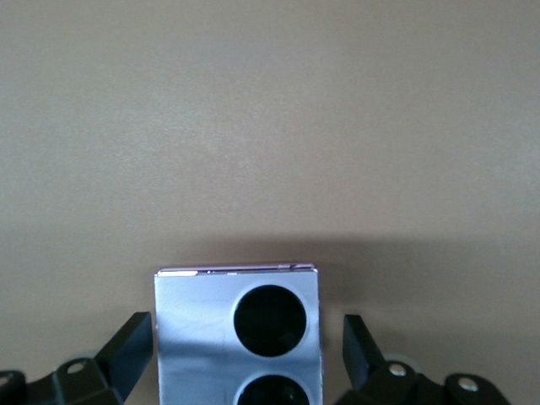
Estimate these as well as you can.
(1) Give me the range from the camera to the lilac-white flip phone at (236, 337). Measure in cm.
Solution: About 13.4 centimeters.
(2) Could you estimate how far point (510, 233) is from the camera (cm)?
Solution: About 15.9 centimeters.
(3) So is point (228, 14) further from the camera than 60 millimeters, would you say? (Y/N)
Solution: Y.
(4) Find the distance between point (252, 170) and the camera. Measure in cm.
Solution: About 15.9 centimeters.
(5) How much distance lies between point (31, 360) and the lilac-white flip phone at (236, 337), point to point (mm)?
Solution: About 109 millimeters.
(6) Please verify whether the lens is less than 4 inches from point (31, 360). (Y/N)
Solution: N.
